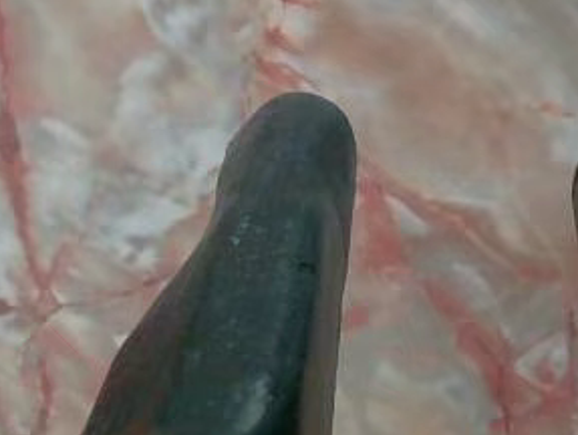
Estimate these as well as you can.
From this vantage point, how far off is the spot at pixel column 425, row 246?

roughly 44.3 cm

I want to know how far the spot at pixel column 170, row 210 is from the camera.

roughly 48.3 cm

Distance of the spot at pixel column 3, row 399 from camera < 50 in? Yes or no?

yes

